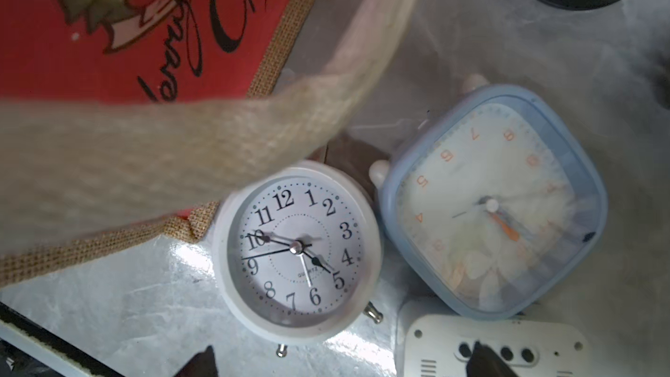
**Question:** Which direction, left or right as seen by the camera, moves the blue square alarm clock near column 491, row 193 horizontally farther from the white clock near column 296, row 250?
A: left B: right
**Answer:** B: right

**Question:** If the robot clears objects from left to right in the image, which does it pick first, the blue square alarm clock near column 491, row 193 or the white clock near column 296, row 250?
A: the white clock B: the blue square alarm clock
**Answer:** A: the white clock

